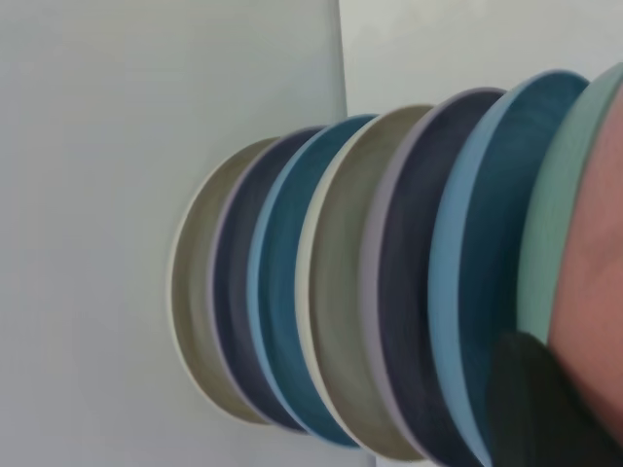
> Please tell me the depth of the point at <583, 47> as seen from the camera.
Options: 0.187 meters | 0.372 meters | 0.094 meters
0.372 meters
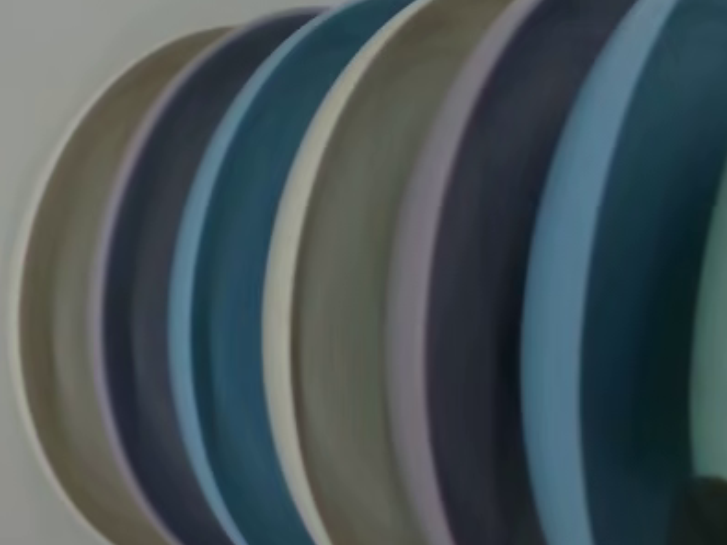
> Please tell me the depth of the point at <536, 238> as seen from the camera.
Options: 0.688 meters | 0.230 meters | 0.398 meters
0.230 meters
